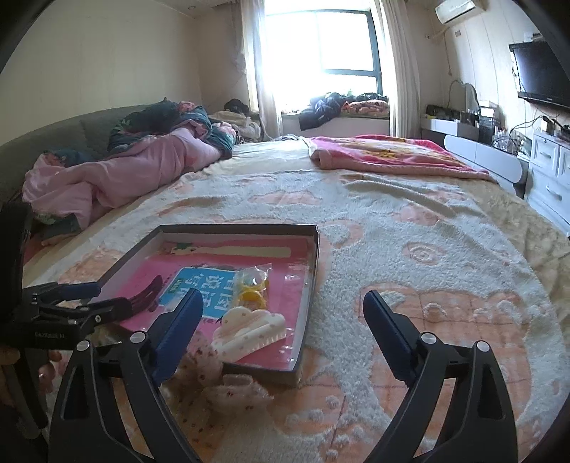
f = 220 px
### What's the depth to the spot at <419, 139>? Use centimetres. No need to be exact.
222 centimetres from the camera.

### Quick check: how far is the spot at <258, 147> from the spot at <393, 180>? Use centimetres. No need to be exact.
They're about 107 centimetres apart.

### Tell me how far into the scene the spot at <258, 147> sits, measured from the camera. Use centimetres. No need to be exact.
I'd estimate 141 centimetres.

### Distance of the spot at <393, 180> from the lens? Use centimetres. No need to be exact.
I'd say 57 centimetres.

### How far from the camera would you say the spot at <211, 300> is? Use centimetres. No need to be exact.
Its depth is about 25 centimetres.

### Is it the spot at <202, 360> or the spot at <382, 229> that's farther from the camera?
Looks like the spot at <382, 229>.

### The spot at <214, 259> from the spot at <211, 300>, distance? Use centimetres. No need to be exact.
The distance is about 9 centimetres.

